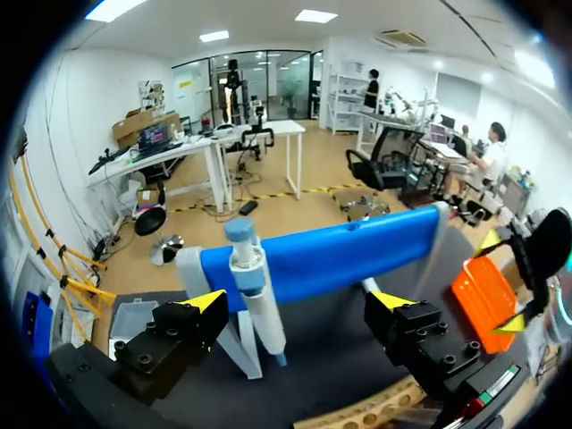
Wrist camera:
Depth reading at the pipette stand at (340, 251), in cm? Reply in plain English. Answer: The camera is separated from the pipette stand at (340, 251) by 16.3 cm.
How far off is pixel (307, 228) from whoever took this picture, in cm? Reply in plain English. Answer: The estimated depth of pixel (307, 228) from the camera is 167.4 cm.
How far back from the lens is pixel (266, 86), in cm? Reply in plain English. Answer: The distance from the camera to pixel (266, 86) is 420.9 cm.
